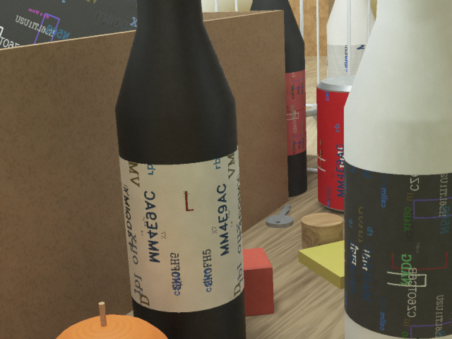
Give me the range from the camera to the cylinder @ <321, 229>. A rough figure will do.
510 millimeters

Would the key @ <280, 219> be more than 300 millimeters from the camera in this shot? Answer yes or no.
Yes

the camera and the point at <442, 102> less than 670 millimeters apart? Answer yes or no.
Yes

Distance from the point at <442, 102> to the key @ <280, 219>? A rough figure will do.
308 millimeters

